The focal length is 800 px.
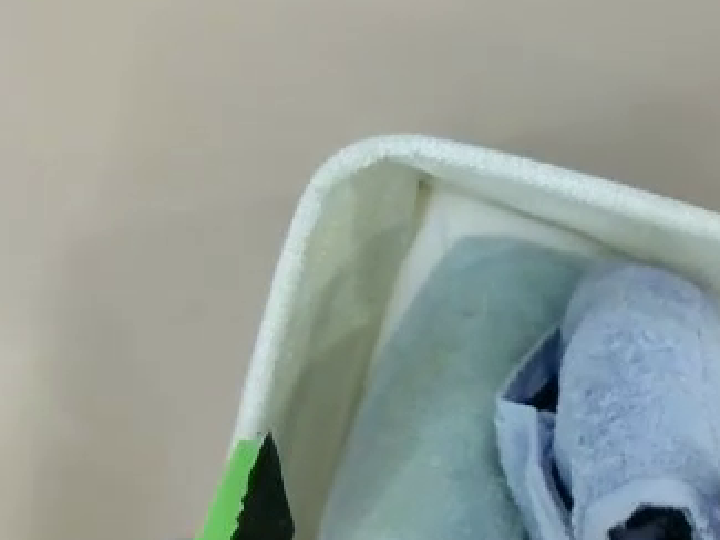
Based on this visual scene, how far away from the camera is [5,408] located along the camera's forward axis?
1.339 ft

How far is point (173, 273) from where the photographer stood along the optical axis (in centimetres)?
38.1

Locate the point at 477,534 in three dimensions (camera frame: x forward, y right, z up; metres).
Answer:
(0.241, 0.035, -0.083)

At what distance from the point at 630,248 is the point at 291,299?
130mm

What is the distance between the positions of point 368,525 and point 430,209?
0.487 feet

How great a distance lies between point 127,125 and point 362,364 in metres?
0.17

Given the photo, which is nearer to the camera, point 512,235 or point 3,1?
point 512,235

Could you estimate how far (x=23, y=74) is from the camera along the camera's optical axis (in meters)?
0.40

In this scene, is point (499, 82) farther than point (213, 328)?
No

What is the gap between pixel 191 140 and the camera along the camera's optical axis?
37.6 centimetres

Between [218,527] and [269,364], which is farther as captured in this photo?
[269,364]

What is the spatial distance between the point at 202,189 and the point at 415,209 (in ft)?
0.34

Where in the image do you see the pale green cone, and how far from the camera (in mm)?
[419, 485], 252 mm

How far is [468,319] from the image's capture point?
296 millimetres

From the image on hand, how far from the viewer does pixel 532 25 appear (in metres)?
0.34

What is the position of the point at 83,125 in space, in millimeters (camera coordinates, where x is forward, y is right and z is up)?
(389, -142, 71)

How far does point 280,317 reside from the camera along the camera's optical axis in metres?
0.22

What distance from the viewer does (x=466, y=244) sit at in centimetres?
34.0

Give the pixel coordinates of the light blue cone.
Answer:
(636, 487)
